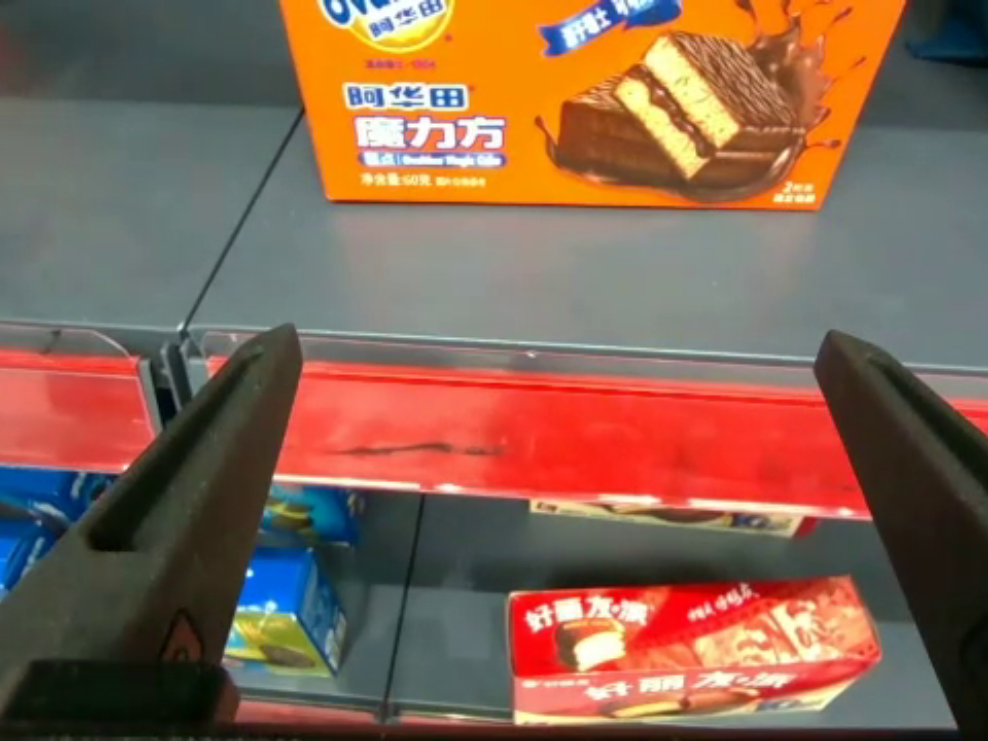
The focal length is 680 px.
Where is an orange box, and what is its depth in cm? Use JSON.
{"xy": [579, 93], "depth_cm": 20.8}
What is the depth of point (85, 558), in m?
0.072
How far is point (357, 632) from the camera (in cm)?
53.7
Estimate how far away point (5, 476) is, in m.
0.493
